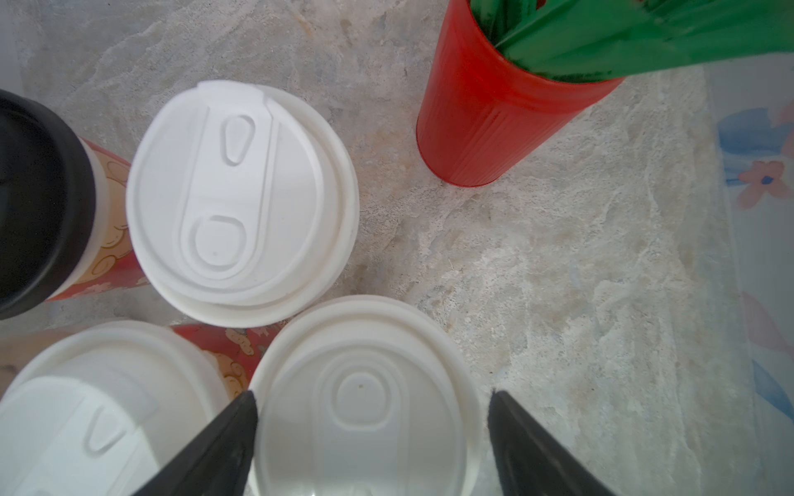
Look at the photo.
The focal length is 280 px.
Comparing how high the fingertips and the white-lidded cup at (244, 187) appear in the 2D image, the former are lower.
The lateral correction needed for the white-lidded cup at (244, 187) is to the left.
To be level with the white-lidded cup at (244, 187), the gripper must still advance 3.5 cm.
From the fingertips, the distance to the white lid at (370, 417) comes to 0.9 cm.
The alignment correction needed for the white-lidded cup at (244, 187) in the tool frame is 4.9 cm to the left and 6.2 cm up.
